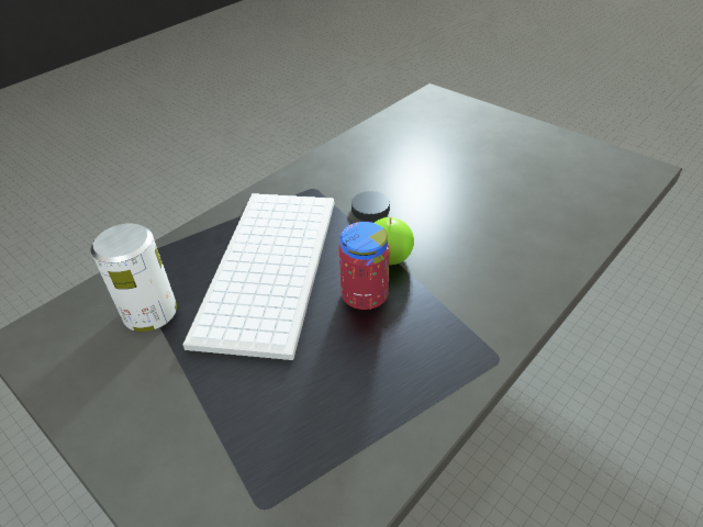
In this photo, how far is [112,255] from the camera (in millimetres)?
587

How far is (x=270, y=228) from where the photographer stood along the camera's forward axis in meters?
0.78

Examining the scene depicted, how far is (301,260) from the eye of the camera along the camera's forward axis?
729 millimetres

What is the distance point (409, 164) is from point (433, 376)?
0.43m

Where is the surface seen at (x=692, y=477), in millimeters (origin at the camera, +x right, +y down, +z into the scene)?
(780, 488, 1252)

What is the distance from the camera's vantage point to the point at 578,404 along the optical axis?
4.589 feet

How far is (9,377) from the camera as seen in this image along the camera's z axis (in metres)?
0.62

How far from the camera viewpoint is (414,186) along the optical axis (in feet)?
2.89

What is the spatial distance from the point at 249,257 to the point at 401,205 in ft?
0.82

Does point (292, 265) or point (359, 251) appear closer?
point (359, 251)

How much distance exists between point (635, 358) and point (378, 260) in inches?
46.31

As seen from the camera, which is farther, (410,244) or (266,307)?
(410,244)

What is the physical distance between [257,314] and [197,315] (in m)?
0.07

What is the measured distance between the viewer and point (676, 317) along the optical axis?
1.60 m

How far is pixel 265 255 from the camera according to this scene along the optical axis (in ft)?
2.43

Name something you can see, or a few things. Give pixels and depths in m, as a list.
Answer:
- cap (370, 205): 0.820 m
- keyboard (264, 279): 0.705 m
- jar (364, 265): 0.627 m
- can (134, 276): 0.603 m

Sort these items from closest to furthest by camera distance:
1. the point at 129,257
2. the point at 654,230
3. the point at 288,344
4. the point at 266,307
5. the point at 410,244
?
the point at 129,257 < the point at 288,344 < the point at 266,307 < the point at 410,244 < the point at 654,230

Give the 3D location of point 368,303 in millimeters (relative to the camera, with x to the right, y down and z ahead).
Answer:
(21, 49, 670)
